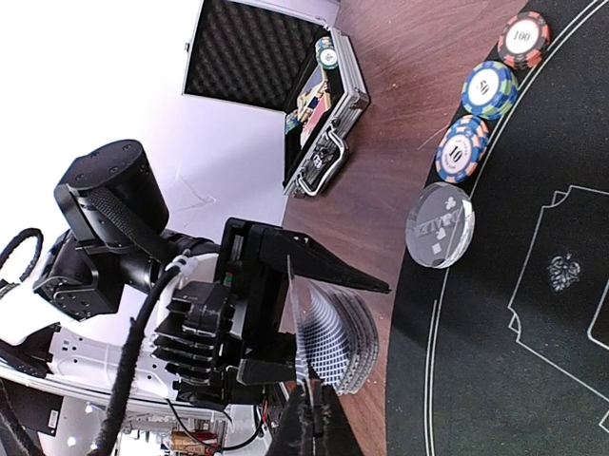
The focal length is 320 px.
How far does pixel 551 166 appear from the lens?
13.9 centimetres

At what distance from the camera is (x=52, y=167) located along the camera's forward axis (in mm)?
486

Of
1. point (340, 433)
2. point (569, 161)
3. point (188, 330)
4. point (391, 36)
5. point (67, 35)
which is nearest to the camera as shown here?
point (340, 433)

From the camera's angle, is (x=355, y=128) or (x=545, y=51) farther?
(x=355, y=128)

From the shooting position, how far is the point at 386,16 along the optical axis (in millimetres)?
351

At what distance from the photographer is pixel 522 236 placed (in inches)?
5.97

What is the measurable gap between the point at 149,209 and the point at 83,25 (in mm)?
577

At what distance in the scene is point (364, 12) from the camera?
0.422 meters

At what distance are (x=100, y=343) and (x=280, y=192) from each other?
43.5 cm

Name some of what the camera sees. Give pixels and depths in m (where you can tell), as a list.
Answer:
- deck (335, 335): 0.154 m
- single card (299, 334)

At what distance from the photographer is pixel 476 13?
203 mm

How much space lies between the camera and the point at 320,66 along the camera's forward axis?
47.9 cm

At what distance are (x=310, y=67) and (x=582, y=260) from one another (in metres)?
0.502

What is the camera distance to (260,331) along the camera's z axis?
0.706ft

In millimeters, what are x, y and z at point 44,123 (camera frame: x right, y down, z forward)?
(-518, -200, 459)

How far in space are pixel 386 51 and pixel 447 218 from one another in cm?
24.4

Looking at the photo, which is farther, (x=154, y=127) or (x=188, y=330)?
(x=154, y=127)

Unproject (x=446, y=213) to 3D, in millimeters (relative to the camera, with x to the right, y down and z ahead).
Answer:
(93, -8, 206)
